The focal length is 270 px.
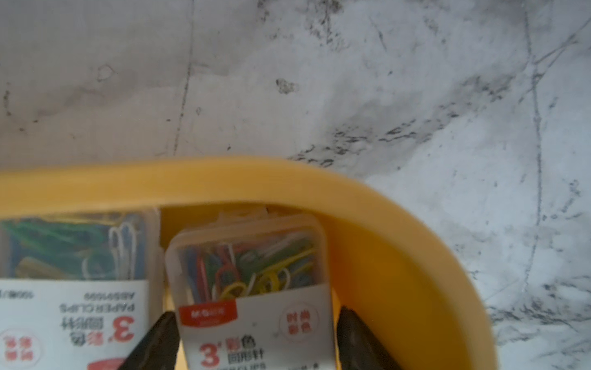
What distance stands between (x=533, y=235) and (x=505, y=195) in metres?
0.025

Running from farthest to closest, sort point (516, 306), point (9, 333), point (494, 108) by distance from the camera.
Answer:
point (516, 306) → point (494, 108) → point (9, 333)

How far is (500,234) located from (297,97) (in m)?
0.110

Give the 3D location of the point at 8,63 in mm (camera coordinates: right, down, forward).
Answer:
(-98, -39, 80)

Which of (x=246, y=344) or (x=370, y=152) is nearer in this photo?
(x=246, y=344)

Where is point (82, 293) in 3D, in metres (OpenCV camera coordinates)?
(-0.066, 0.031, 0.078)

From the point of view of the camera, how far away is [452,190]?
0.128 meters

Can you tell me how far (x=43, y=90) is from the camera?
0.084 meters

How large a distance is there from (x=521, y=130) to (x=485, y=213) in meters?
0.036

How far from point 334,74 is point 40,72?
10.6cm

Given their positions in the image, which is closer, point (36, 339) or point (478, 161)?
point (36, 339)

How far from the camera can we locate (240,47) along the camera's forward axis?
0.097 m

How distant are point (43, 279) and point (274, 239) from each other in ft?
0.235

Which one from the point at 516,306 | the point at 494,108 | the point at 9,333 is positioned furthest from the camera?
the point at 516,306

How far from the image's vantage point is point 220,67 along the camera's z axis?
0.096 m

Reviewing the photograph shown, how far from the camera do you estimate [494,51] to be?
11.9 centimetres

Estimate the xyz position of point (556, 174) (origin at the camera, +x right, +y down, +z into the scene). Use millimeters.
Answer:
(114, -5, 138)

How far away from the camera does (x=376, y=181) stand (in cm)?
12.0

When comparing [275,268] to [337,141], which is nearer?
[275,268]

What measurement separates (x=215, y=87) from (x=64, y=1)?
56mm

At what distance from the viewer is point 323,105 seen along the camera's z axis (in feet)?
0.354

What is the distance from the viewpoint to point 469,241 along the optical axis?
136 millimetres

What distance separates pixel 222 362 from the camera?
0.086 meters
